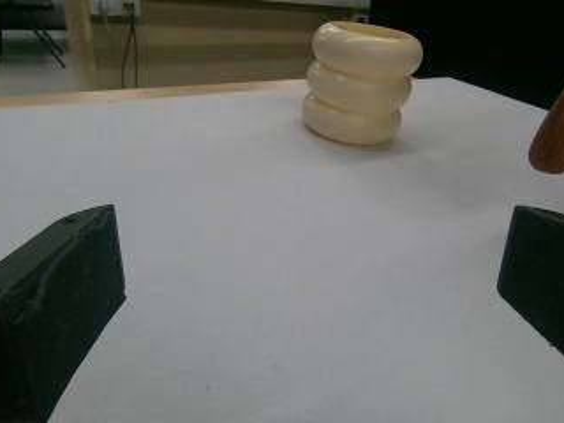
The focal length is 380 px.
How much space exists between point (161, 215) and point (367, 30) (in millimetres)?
286

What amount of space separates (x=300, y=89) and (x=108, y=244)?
473mm

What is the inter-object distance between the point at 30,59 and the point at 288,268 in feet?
11.062

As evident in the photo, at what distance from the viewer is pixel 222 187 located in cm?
28.5

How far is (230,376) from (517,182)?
329 mm

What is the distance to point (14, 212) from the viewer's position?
0.226m

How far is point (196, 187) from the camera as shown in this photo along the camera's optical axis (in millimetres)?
280

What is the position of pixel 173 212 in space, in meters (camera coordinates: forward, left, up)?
(0.250, 0.072, -0.001)

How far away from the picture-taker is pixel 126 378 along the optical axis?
15.3cm

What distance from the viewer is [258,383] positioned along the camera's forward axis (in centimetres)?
16.0

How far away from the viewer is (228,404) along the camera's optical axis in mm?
150

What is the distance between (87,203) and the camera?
0.245 meters

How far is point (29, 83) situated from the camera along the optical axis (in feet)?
7.653

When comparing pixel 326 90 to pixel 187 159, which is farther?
pixel 326 90

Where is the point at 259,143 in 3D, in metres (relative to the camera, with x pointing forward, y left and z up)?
(0.357, 0.021, 0.063)

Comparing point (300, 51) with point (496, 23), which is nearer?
point (496, 23)

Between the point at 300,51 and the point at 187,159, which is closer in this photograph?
the point at 187,159

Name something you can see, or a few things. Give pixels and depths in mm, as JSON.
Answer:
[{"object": "cup", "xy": [362, 83], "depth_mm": 349}]
